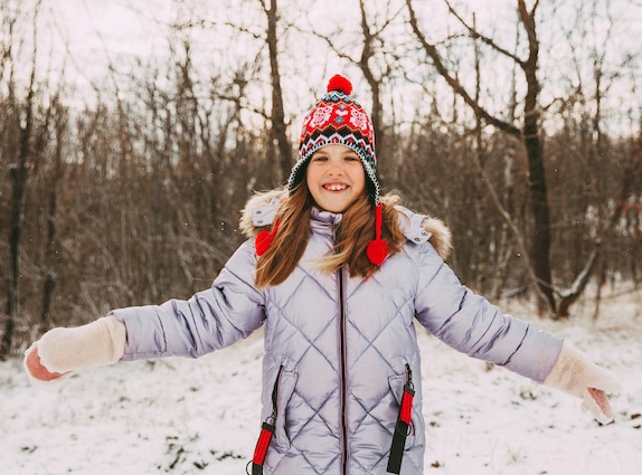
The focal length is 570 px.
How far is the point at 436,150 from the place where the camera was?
41.0ft

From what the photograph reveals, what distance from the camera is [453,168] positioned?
12231 millimetres

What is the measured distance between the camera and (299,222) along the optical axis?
2185 millimetres

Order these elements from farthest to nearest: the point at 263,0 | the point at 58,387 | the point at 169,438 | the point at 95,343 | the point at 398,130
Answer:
1. the point at 398,130
2. the point at 263,0
3. the point at 58,387
4. the point at 169,438
5. the point at 95,343

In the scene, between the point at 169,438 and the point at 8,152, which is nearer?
the point at 169,438

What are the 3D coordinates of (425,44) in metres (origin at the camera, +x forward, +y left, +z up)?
(8.59, -1.57, 2.91)

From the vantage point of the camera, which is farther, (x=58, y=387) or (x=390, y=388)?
(x=58, y=387)

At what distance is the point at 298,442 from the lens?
1907mm

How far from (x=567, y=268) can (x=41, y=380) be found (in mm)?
17202

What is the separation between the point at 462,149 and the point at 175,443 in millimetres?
8997

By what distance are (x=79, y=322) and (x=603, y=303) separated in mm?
11889

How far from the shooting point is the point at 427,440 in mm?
4674

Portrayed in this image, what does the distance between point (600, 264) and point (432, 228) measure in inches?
488

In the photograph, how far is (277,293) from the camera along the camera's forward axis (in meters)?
2.01

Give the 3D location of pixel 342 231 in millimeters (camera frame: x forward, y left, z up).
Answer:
(2149, -82, 21)

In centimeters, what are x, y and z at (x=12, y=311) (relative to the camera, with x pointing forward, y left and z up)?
(1036, 556, -133)

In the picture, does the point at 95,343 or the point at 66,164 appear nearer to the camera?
the point at 95,343

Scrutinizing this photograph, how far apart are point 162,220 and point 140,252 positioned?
2.61ft

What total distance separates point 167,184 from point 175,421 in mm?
6781

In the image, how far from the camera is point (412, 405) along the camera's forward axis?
6.26 feet

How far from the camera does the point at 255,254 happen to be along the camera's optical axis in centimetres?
213

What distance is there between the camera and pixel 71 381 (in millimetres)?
8111

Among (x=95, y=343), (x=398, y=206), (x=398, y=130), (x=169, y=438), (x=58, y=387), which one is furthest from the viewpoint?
(x=398, y=130)
